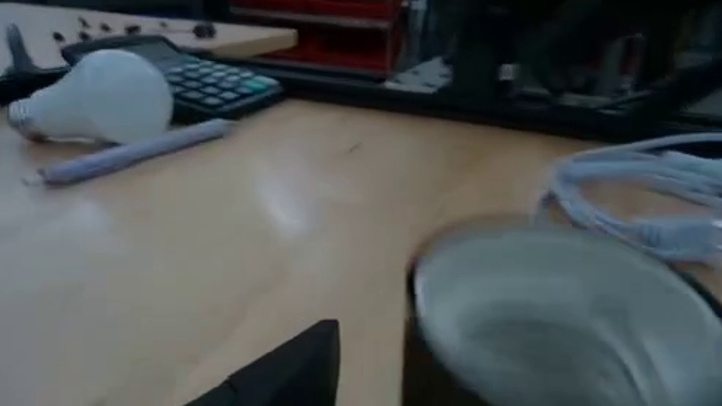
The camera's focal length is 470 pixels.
The pen right of the gripper? -> no
30 centimetres forward along the gripper axis — would that still leave it short of the pen? -> no
